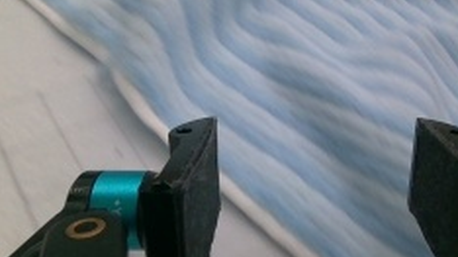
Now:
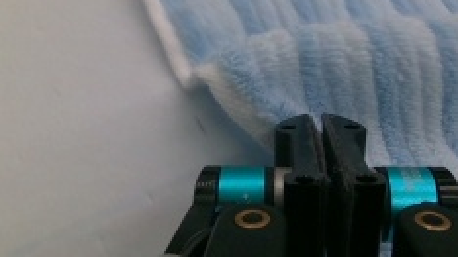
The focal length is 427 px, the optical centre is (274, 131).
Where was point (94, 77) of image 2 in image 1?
out of view
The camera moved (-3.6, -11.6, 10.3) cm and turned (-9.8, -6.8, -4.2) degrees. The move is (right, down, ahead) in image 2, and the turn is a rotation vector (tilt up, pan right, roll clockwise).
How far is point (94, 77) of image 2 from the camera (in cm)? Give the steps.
Same point in image 1: out of view, so can't triangulate
Depth ≈ 12.3 cm
